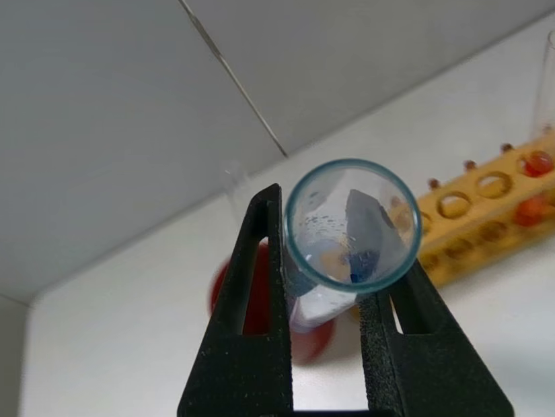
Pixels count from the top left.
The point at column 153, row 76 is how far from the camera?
roughly 395 millimeters
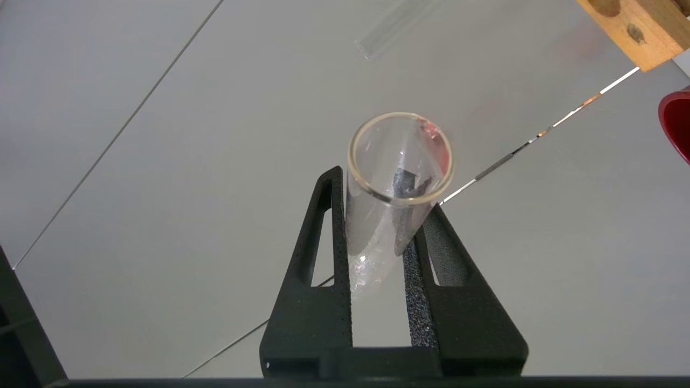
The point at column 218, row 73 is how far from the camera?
roughly 483 millimeters
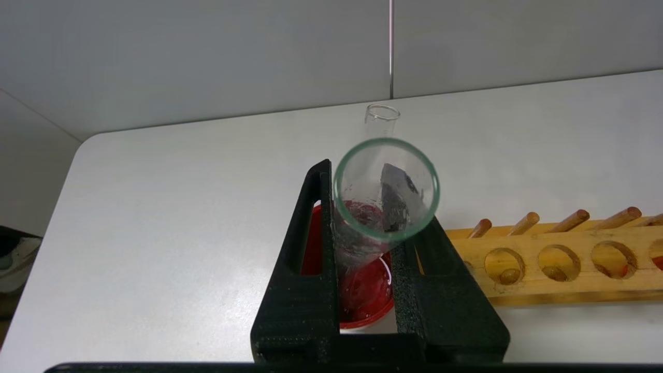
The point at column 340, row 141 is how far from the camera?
roughly 362 millimeters
